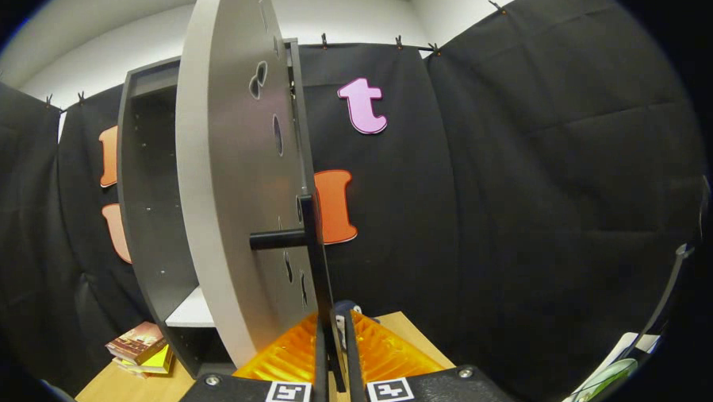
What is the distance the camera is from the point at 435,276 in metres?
1.06

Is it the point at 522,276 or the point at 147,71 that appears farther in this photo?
the point at 522,276

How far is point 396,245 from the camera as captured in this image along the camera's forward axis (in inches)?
40.06

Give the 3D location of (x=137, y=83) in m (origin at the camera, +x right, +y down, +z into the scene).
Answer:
(-0.481, -0.310, 0.366)

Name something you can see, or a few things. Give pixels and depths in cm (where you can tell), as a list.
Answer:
- white shelf [192, 313]: 45.5 cm
- thin black bar handle [313, 241]
- dark grey shoe cabinet [149, 172]: 46.5 cm

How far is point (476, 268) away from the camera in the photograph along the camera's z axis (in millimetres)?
1036

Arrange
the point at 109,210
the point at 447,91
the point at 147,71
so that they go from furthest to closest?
the point at 447,91, the point at 109,210, the point at 147,71

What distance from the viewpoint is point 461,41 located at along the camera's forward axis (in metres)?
0.95

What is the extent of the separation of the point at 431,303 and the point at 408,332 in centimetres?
30.7

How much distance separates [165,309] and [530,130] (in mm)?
1258

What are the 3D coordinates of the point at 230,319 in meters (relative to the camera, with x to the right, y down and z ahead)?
(-0.056, 0.062, 0.096)

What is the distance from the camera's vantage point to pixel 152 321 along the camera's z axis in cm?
73.8

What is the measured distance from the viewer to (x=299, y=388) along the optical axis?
0.06m

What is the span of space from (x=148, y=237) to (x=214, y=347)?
43.1cm

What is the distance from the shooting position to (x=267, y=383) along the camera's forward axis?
59 millimetres

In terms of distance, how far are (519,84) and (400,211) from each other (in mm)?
766

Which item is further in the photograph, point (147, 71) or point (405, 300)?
point (405, 300)

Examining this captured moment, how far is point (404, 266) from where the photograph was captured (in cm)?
102.5
